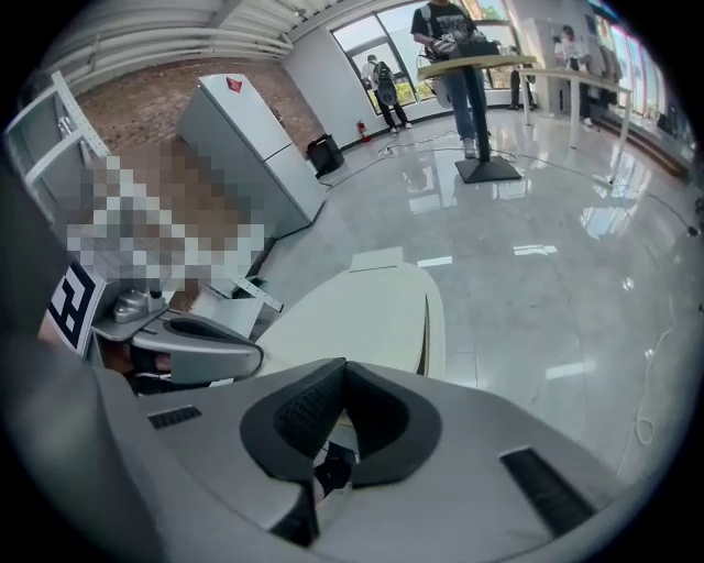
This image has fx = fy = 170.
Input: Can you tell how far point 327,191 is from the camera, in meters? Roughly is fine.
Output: Close to 1.77 m.
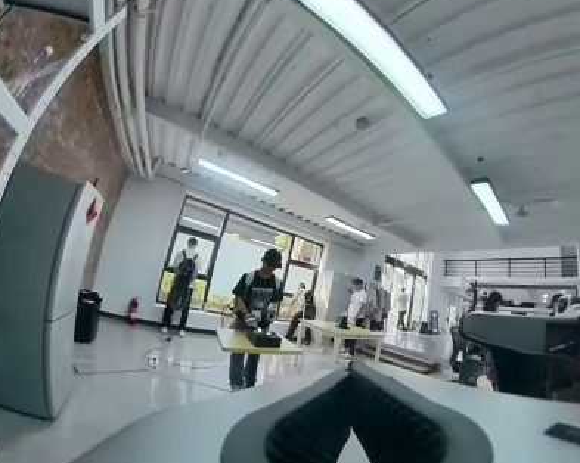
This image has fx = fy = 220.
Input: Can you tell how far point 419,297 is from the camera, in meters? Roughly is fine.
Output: Close to 4.44 m.
